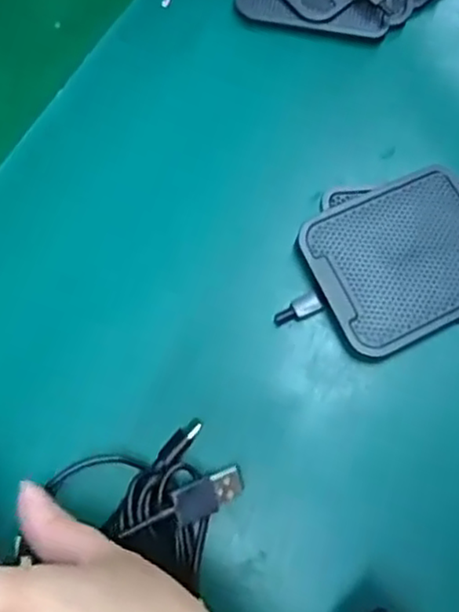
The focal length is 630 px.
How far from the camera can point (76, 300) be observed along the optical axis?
396 millimetres

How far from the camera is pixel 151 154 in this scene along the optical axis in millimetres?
409

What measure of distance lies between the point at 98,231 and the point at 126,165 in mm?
46

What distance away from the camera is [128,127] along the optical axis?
0.40 m

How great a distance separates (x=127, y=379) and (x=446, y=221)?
20.1cm

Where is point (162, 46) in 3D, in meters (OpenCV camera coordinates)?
(-0.046, -0.171, 0.392)

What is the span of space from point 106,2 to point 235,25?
12.4 centimetres

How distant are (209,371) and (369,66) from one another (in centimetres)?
22.5

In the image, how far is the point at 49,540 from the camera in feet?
0.90

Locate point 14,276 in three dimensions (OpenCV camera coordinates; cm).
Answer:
(-12.5, -2.2, 38.6)

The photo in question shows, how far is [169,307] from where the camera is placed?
404 mm

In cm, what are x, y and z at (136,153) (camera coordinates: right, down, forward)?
(-6.1, -10.2, 40.7)

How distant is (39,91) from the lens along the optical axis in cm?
45.9

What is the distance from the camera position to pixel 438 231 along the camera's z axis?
13.22 inches

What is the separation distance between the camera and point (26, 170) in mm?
389

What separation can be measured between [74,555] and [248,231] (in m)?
0.21

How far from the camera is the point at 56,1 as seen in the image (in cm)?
42.6

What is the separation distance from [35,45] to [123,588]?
35.2 cm
